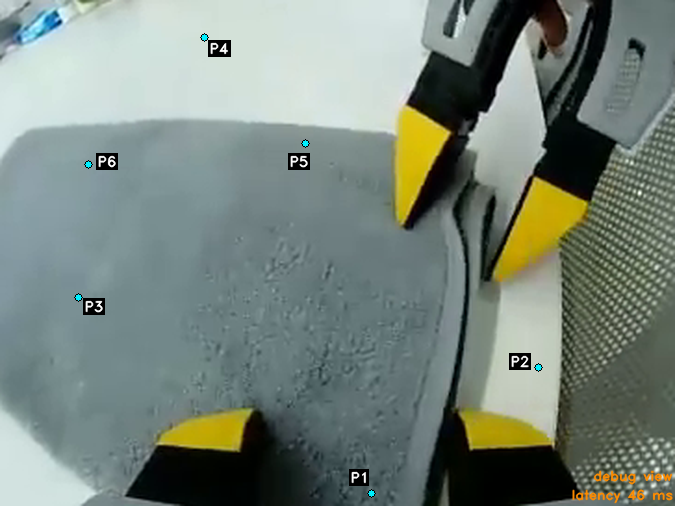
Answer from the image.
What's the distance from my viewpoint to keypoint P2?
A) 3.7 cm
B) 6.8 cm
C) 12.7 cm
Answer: C
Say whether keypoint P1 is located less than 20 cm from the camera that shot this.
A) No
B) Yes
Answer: B
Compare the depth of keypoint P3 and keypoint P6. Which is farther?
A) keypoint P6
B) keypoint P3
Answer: A
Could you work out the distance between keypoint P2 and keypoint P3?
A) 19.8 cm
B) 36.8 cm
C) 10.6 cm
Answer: A
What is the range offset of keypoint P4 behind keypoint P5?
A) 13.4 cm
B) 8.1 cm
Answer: A
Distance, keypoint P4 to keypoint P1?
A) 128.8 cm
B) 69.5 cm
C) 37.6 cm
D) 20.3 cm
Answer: C
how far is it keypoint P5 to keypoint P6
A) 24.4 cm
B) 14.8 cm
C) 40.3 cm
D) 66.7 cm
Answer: B
